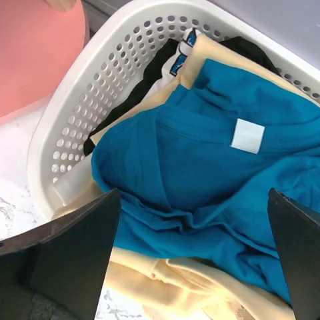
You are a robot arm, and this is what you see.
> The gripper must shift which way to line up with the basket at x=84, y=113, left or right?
left
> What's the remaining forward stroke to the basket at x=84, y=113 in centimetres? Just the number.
10.8
